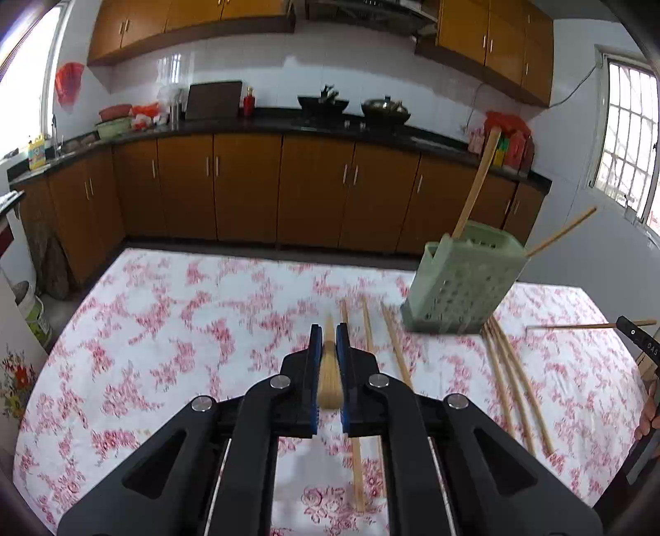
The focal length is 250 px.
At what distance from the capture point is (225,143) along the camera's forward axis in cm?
114.6

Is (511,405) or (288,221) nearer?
(511,405)

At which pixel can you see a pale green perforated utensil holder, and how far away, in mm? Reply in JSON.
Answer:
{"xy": [462, 285], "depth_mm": 268}

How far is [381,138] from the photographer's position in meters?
1.219

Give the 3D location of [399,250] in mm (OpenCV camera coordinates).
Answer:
(460, -114, 1624)

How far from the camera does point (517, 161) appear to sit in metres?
1.413

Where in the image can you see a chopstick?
(561,233)

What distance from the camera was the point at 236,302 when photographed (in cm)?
31.5

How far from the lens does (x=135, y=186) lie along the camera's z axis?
47.18 inches

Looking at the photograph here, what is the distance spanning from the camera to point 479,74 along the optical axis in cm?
123.2

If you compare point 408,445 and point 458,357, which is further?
point 458,357

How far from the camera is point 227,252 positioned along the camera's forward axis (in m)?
1.485

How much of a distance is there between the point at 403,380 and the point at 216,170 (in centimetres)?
136.9

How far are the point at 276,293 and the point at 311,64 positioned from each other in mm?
1770

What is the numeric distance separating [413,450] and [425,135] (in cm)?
207.2

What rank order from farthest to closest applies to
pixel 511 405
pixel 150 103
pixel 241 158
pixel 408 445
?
pixel 150 103 → pixel 241 158 → pixel 511 405 → pixel 408 445

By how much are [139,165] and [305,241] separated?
1.180 meters

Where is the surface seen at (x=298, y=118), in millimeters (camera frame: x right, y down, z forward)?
(-202, -981, 1459)

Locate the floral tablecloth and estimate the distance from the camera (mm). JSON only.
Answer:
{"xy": [186, 322], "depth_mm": 273}

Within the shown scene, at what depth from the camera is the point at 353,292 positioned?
0.366 m

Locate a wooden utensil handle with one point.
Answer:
[479, 182]
